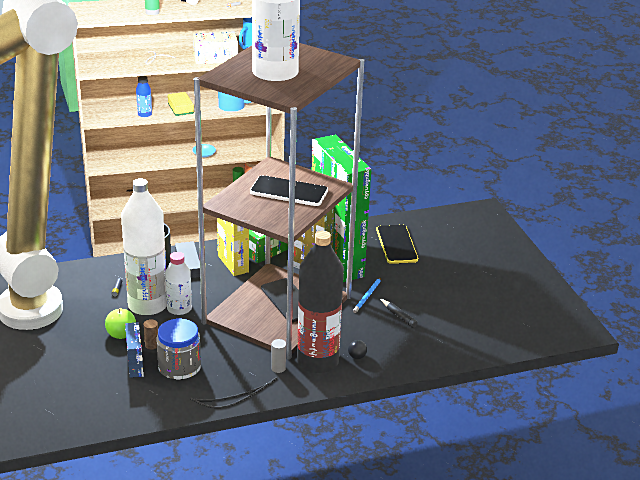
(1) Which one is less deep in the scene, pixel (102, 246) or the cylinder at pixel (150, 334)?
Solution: The cylinder at pixel (150, 334), by the look of it.
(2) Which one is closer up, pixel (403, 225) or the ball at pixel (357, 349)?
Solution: The ball at pixel (357, 349).
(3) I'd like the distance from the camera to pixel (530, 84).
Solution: 4.98 m or so.
